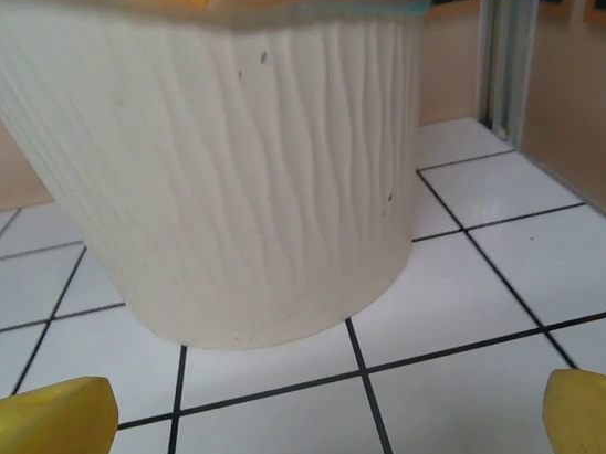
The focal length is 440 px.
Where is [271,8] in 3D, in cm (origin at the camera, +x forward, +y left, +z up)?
(14.5, 1.0, 7.2)

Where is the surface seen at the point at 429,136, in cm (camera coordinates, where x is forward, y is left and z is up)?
(45.6, -13.3, 9.5)

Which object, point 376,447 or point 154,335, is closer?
point 376,447

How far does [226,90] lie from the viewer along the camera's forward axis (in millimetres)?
161

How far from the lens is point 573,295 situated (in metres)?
0.244

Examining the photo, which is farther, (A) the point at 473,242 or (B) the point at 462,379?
(A) the point at 473,242

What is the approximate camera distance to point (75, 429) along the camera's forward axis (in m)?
0.081

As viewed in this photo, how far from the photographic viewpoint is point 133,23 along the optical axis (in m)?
0.143

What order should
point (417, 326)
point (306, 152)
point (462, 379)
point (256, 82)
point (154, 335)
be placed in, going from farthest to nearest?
point (154, 335) → point (417, 326) → point (462, 379) → point (306, 152) → point (256, 82)

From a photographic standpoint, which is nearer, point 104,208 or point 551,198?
point 104,208

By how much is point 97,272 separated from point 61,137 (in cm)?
19.2

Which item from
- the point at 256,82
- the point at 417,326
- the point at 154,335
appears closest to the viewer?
the point at 256,82

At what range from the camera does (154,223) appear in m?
0.198

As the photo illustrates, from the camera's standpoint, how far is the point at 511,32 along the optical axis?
1.430 ft

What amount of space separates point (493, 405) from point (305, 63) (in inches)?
6.79

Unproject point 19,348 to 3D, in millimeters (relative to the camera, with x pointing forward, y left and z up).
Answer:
(287, 185, -80)

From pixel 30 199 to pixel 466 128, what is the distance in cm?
48.3

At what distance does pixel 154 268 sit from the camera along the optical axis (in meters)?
0.220

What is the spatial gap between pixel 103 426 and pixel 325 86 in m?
0.137

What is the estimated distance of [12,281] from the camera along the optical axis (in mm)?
355

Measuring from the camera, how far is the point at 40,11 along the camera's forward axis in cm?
14.3

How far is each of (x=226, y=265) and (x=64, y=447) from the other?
13.6 centimetres

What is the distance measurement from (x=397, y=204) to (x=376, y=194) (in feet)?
0.085
